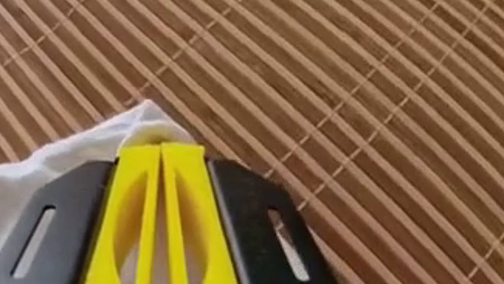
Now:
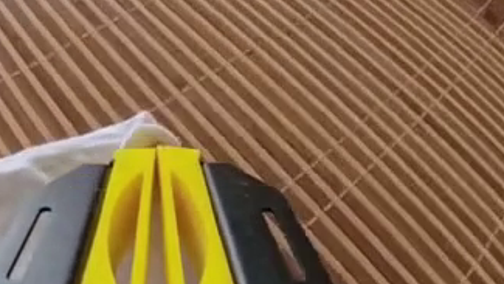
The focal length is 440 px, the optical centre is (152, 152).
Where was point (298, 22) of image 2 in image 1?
out of view
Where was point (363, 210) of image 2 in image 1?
[397, 153]
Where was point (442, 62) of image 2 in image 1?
out of view
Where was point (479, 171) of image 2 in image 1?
out of view
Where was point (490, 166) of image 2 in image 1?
out of view
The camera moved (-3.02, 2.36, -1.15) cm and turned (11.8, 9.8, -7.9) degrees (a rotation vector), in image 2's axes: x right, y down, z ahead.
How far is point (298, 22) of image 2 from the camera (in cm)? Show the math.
Match in image 1: out of view, so can't triangulate
Depth ≈ 26.4 cm
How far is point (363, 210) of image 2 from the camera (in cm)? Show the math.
Match in image 1: (397, 153)
Lens distortion: too large to triangulate
Depth ≈ 20.3 cm
